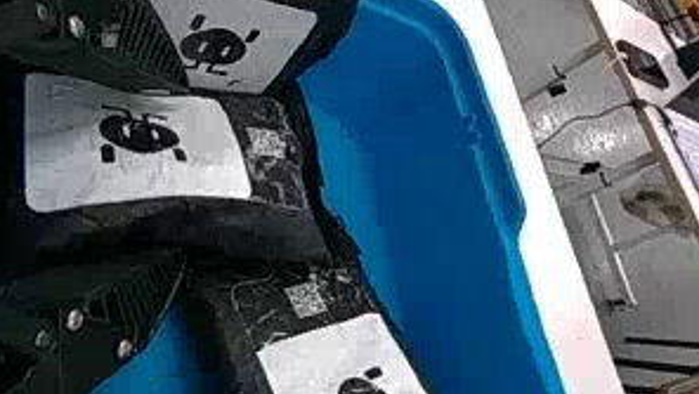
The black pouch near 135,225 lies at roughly 15.4 cm from the camera.
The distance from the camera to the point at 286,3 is 18.3 cm.
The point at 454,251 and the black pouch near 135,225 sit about 14.9 cm from each other.
